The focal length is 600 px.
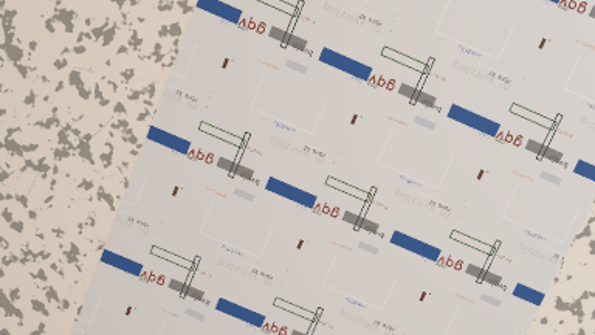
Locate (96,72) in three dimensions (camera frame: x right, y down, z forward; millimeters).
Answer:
(-95, -45, 294)

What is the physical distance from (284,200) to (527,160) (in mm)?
118

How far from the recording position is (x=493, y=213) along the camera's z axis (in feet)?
0.937

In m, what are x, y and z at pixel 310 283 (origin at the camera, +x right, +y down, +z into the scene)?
(0.007, 0.058, 0.295)

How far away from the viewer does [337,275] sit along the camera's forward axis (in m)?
0.294

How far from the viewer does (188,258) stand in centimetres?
29.9

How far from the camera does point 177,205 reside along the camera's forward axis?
0.297 m

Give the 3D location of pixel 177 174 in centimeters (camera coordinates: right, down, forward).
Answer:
(-5.8, 0.4, 29.5)

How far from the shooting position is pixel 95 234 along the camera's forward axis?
0.988 feet

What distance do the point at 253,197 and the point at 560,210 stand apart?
0.149m

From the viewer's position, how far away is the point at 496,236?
0.940ft

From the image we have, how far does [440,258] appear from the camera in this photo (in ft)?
0.949

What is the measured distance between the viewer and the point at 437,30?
281mm

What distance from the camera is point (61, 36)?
294mm
